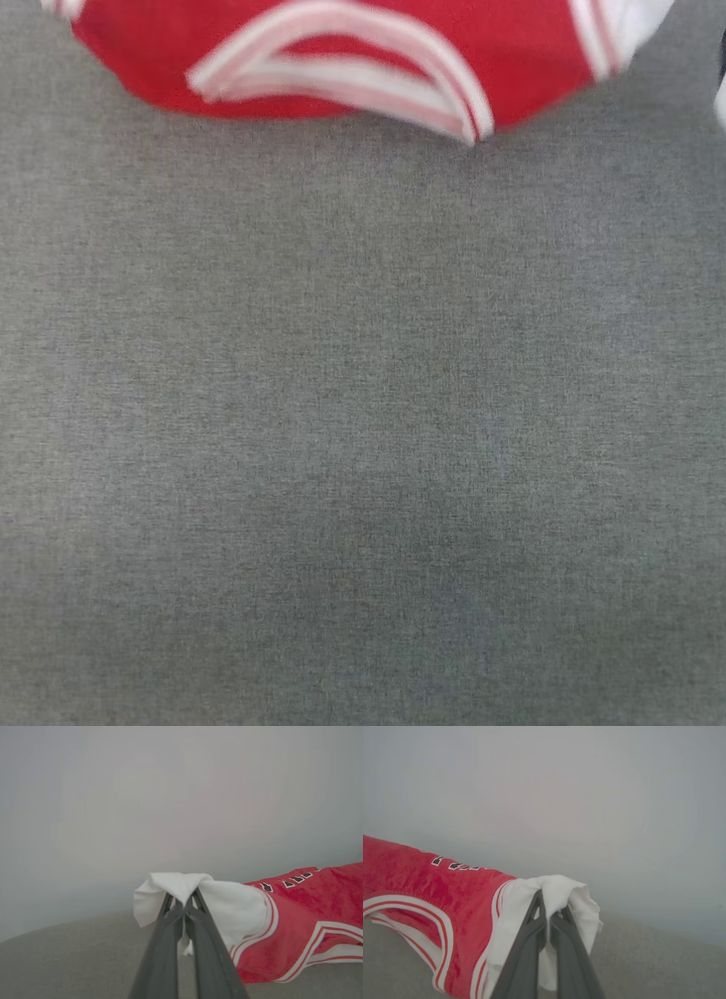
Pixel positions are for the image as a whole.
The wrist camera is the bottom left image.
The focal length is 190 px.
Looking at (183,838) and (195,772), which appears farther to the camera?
(183,838)

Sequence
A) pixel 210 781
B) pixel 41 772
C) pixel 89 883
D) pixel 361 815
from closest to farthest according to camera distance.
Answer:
pixel 41 772
pixel 210 781
pixel 89 883
pixel 361 815

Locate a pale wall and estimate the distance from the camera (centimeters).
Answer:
(170, 801), 29.1 centimeters

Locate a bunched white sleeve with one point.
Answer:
(230, 905)

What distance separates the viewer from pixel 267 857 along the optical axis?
1.423 feet

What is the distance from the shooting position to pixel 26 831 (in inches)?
10.47

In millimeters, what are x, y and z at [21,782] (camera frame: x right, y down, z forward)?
(-203, -102, 226)

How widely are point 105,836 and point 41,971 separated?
228mm

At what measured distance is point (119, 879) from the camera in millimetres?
366

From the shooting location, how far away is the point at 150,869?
1.208 feet

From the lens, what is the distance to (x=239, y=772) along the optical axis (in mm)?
289

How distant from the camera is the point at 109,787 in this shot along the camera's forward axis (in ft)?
0.842

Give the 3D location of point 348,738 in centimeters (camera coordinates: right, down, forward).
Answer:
(29.2, -21.6, 29.7)

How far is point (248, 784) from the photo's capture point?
30.5cm

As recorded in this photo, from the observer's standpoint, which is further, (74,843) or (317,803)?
(317,803)

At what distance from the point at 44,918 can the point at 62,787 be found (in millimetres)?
285

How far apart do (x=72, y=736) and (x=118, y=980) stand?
0.319 metres

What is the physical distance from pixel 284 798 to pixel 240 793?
0.317 feet

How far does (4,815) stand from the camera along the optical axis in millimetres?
245
